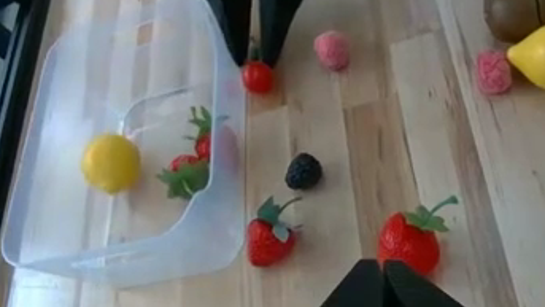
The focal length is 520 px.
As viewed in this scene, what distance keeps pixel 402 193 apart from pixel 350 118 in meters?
0.074

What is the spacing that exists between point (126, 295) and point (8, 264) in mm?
125

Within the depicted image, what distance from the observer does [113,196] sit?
43.0cm

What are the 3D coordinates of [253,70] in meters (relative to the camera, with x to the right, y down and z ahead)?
(-0.013, -0.065, 0.421)

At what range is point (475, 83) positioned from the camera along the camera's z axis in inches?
13.60

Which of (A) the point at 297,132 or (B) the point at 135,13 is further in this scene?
(B) the point at 135,13

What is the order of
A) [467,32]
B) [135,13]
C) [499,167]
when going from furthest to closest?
[135,13]
[467,32]
[499,167]

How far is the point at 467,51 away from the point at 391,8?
0.079 meters

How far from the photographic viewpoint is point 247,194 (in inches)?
14.92

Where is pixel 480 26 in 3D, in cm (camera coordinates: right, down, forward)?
(15.2, -9.3, 36.7)

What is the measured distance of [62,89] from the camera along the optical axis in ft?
1.724

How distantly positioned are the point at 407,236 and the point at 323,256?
66 millimetres

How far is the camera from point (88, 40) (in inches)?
21.59

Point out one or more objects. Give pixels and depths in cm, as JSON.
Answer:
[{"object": "strawberry", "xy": [199, 147], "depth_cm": 41.2}]

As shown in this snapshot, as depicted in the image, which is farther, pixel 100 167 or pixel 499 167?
pixel 100 167

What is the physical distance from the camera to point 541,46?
0.305 metres

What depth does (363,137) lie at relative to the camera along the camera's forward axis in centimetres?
36.2

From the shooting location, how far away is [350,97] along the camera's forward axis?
1.258 ft
